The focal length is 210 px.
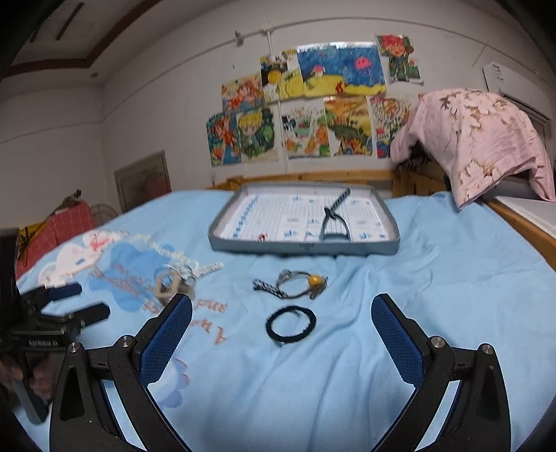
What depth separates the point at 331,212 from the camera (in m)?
0.402

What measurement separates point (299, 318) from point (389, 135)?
3.961ft

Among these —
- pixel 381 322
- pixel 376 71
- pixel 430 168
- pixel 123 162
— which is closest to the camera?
pixel 381 322

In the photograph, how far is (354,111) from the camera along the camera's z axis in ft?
3.385

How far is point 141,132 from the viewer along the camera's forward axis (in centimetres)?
149.9

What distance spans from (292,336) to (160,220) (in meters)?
0.427

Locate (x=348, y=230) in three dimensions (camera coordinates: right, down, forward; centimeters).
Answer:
(13.4, -0.9, 40.6)

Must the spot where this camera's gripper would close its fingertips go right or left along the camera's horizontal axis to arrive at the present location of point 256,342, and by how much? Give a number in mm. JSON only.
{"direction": "left", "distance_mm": 25}

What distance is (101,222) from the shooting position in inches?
65.01

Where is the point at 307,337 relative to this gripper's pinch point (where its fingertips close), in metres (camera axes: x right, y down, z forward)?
(0.027, 0.066, 0.069)

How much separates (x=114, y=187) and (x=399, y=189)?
2709 mm

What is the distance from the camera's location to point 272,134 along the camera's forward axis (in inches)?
48.34

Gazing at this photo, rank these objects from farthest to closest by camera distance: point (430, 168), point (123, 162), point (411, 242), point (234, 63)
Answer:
point (123, 162), point (234, 63), point (430, 168), point (411, 242)

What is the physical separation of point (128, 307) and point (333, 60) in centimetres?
144.7

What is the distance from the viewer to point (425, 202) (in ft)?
1.417

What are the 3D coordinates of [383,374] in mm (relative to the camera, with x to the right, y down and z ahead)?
(95, 128, 149)

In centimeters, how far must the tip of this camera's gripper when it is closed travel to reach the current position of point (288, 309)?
12.2

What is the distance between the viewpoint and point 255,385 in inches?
5.88

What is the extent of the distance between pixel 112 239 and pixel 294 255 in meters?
0.431

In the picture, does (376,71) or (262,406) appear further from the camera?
(376,71)

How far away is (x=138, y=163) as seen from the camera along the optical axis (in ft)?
5.375

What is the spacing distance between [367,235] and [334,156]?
92.0 centimetres

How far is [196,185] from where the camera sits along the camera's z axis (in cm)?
152.8

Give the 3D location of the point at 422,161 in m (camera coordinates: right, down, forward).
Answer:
(0.643, -0.333, 0.765)

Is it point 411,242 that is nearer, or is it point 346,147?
point 411,242

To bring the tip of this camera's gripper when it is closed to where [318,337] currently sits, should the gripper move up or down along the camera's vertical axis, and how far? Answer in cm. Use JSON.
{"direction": "down", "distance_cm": 6.7}
